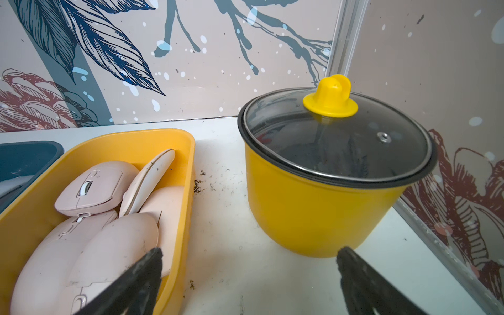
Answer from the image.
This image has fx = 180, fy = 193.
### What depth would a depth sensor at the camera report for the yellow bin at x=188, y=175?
roughly 19.5 cm

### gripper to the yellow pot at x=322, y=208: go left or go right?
right

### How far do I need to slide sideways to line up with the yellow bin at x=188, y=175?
7.0 cm left

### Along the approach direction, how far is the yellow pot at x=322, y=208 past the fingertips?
roughly 4.1 cm

